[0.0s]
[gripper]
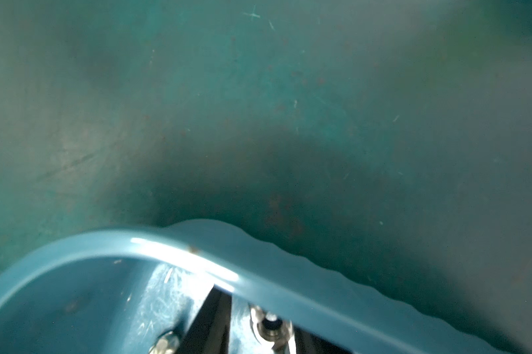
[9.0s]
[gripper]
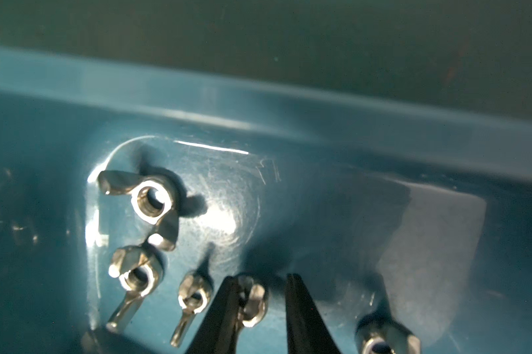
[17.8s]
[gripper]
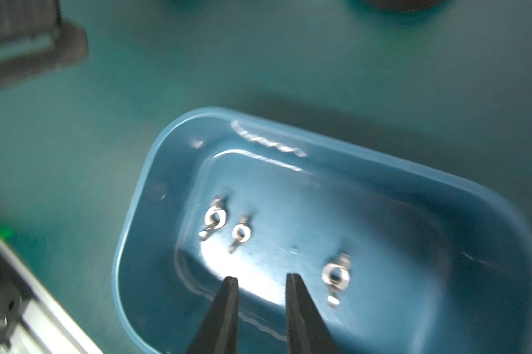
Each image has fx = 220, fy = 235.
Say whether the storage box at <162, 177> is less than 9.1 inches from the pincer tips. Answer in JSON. {"value": true}
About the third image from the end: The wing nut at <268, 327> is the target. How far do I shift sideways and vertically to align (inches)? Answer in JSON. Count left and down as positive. {"left_in": -0.2, "down_in": 1.0}
